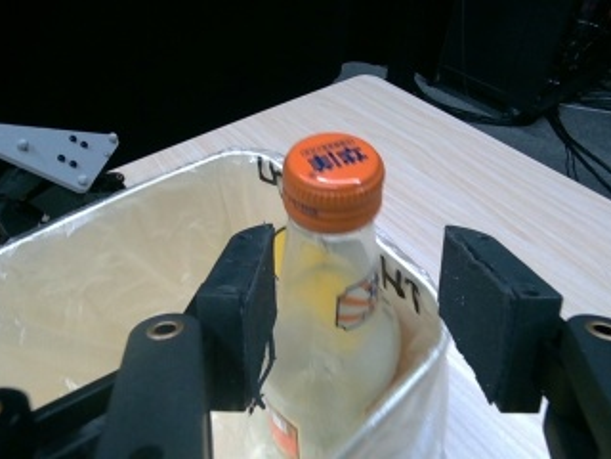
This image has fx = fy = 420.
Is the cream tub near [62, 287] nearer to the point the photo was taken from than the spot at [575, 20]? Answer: Yes.
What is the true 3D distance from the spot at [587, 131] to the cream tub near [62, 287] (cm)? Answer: 189 centimetres.
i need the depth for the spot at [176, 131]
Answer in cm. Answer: 133 centimetres.
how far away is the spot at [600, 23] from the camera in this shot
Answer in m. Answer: 1.59 metres.
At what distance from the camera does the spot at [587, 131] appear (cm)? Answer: 158 centimetres.
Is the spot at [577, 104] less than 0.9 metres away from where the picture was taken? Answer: No.
